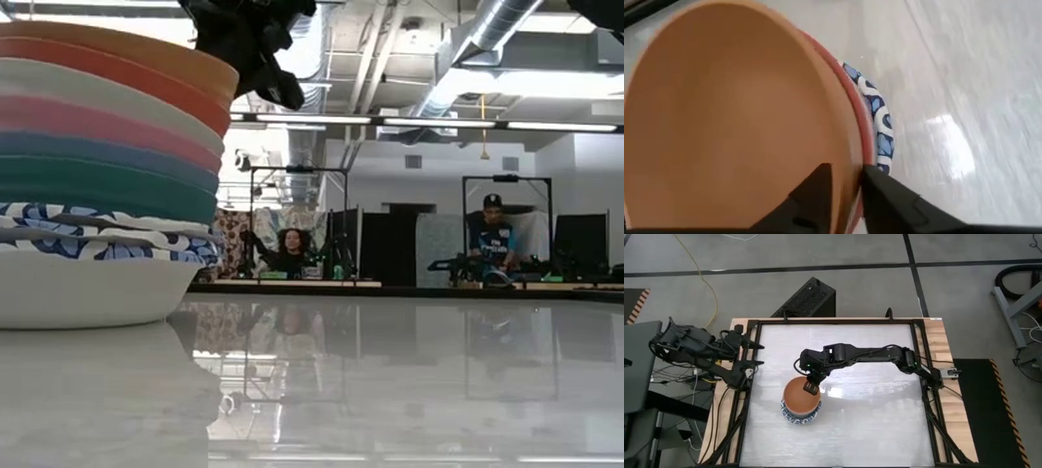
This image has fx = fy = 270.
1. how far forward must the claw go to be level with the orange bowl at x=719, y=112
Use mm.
64
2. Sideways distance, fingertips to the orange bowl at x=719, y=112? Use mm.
left by 73
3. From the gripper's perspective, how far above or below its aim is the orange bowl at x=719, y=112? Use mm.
up by 8
